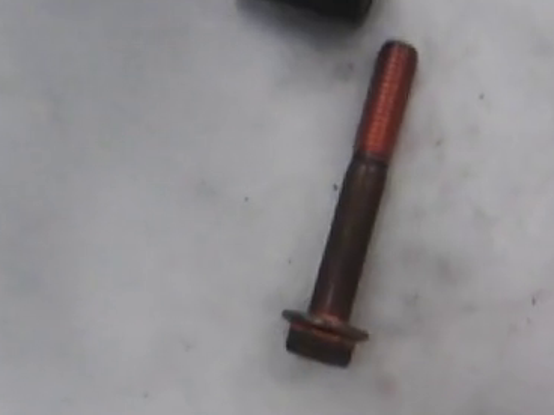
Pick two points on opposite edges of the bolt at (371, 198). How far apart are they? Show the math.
True size ≈ 6.6 cm
Edge pixels: (313, 358), (409, 97)
Size in the image = √((409 - 313)² + (358 - 97)²) = 278 px
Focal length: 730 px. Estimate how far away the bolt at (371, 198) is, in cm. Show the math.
Distance = focal length × true size / size in the image = 730 × 6.6 / 278 = 17.3 cm
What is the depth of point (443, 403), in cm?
17.7
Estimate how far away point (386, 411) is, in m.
0.18
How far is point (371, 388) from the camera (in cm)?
17.8
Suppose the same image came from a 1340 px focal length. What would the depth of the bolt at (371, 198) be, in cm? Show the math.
Distance = focal length × true size / size in the image = 1340 × 6.6 / 278 = 31.8 cm
